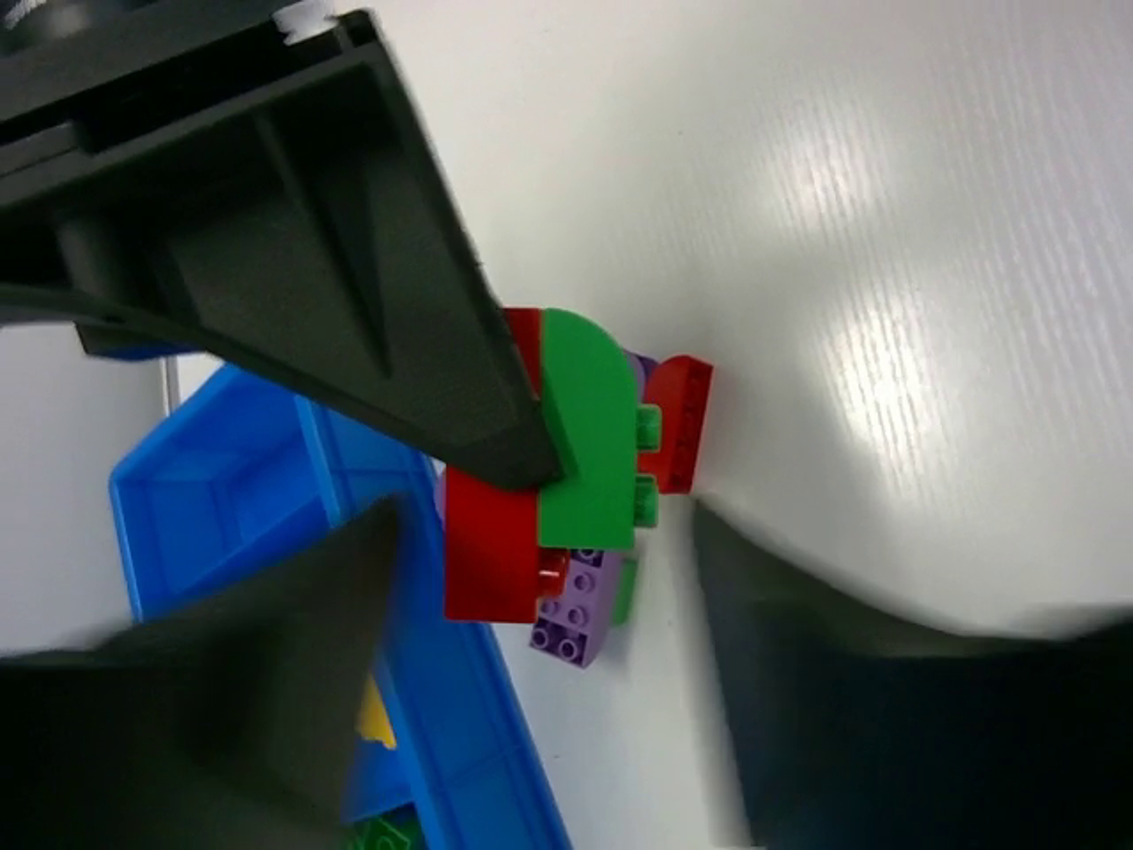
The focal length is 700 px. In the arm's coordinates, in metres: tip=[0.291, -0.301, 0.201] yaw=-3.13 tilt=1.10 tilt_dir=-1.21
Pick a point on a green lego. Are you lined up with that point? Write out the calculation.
Green lego: pixel (592, 509)
Spot straight below the gripper: (541, 512)
Gap right in the picture ~ 0.016 m
Gap up in the picture ~ 0.001 m
Picture right, in the arm's axes = (cos(yaw), sin(yaw)) = (cos(-3.13), sin(-3.13)) = (-1.000, -0.012)
Picture up, in the arm's axes = (-sin(yaw), cos(yaw)) = (0.012, -1.000)
Move = gap right * picture right + gap up * picture up = 0.016 * (-1.000, -0.012) + 0.001 * (0.012, -1.000) = (-0.016, -0.001) m
Target = tip + move = (0.291, -0.301) + (-0.016, -0.001) = (0.275, -0.302) m
Distance to move = sqrt((-0.016)**2 + (-0.001)**2) = 0.016 m
Lined up (within 0.02 m)? 0.016 < 0.02, so yes
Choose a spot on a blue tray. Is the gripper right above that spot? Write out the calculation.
Blue tray: pixel (250, 473)
Spot straight below the gripper: (541, 512)
Gap right in the picture ~ -0.388 m
Gap up in the picture ~ 0.028 m
Picture right, in the arm's axes = (cos(yaw), sin(yaw)) = (cos(-3.13), sin(-3.13)) = (-1.000, -0.012)
Picture up, in the arm's axes = (-sin(yaw), cos(yaw)) = (0.012, -1.000)
Move = gap right * picture right + gap up * picture up = -0.388 * (-1.000, -0.012) + 0.028 * (0.012, -1.000) = (0.388, -0.023) m
Target = tip + move = (0.291, -0.301) + (0.388, -0.023) = (0.679, -0.324) m
Distance to move = sqrt(0.388**2 + (-0.023)**2) = 0.389 m
Lined up (within 0.02 m)? 0.389 >= 0.02, so no
